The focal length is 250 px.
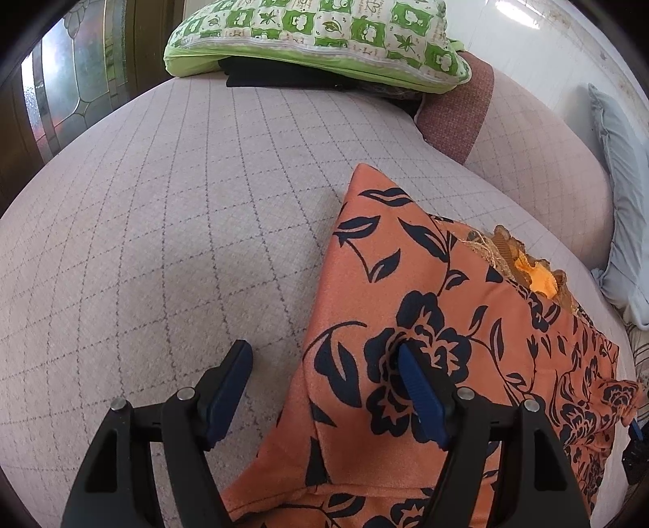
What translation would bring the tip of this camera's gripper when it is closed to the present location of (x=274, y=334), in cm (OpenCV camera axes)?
(-2.6, -0.4, 0.1)

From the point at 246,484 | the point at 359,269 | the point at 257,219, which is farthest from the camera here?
the point at 257,219

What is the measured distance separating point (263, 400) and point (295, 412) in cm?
2.8

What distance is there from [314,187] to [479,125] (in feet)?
1.039

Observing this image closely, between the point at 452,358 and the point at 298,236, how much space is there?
0.126 metres

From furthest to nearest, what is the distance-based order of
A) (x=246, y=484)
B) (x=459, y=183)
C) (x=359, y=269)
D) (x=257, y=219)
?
(x=459, y=183), (x=257, y=219), (x=359, y=269), (x=246, y=484)

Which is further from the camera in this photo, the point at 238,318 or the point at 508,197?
the point at 508,197

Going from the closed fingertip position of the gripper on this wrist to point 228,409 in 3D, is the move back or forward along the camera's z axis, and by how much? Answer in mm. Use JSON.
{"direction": "back", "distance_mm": 51}

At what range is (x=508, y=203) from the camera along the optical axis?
30.0cm

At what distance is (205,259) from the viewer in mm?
142

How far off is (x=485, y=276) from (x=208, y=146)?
265 mm

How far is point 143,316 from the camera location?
0.380 feet

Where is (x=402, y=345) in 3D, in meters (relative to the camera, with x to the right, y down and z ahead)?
(0.037, 0.031, 0.111)

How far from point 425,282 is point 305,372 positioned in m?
0.084

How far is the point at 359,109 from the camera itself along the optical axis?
292 mm

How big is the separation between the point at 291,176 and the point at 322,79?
0.758 feet

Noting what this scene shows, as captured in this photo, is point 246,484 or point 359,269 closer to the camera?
point 246,484

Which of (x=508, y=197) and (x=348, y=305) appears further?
(x=508, y=197)

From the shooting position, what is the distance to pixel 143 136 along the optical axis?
0.617ft

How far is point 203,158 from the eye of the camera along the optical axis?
188 millimetres

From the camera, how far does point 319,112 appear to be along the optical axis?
260mm

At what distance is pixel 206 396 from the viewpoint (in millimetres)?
73

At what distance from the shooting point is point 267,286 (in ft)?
0.469

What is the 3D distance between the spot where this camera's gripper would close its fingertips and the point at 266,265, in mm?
59

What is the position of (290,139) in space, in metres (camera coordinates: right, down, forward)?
(-0.034, -0.138, 0.220)

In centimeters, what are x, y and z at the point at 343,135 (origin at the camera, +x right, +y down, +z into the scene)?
(2.2, -16.0, 24.5)

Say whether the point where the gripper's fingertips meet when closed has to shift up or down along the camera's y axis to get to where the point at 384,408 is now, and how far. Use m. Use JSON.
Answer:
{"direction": "down", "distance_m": 0.024}
